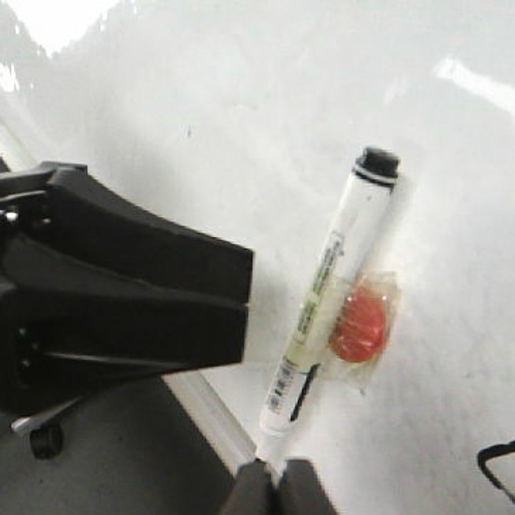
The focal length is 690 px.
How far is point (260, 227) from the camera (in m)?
0.305
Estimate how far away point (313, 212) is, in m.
0.282
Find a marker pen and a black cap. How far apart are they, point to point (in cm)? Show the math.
Marker pen: at (360, 210), depth ≈ 23.3 cm
Black cap: at (376, 161), depth ≈ 22.6 cm
Gap across the image ≈ 1.5 cm
Depth gap = 23.3 - 22.6 = 0.7 cm
Distance = sqrt(gap across the image^2 + depth gap^2) = sqrt(1.5^2 + 0.7^2) = 1.7 cm
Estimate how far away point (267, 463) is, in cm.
31.2
